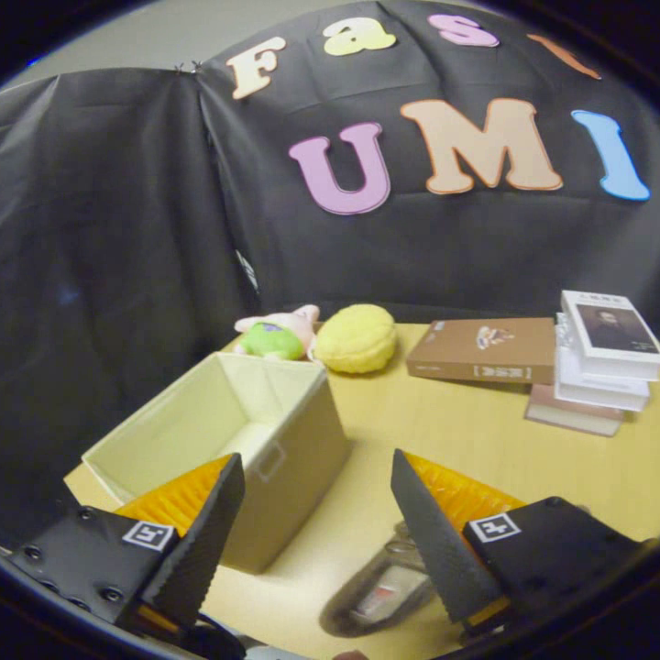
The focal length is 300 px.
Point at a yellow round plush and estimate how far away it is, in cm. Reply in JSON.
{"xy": [355, 335], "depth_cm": 56.5}
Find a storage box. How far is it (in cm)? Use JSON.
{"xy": [249, 406], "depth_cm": 48.9}
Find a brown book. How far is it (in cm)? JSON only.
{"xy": [473, 349], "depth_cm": 49.1}
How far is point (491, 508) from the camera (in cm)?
8.0
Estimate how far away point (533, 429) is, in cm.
34.8
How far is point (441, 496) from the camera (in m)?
0.10
